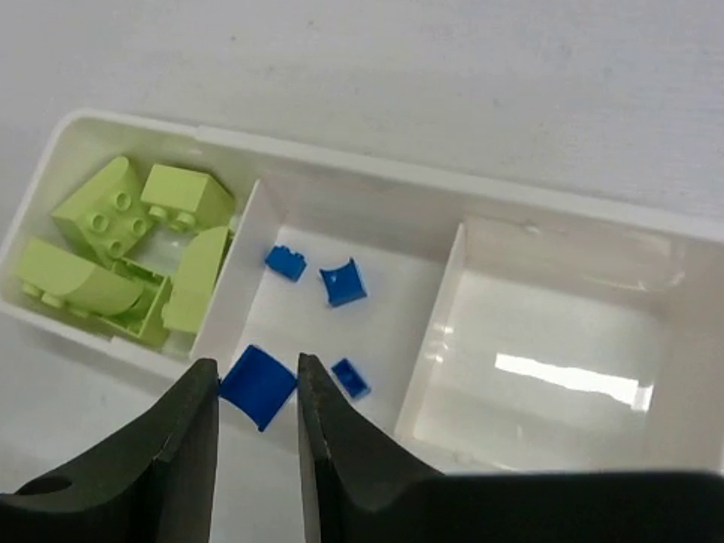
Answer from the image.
Which way must the tiny blue brick at [258, 383] move to reach the white tray at [538, 327], left or right?
right

Check this for me: is the tiny blue brick at [258, 383] wider than 3 cm? Reply YES or NO.
NO

Is the white tray at [538, 327] farther from the camera or closer to it than the tiny blue brick at [258, 383]?
farther

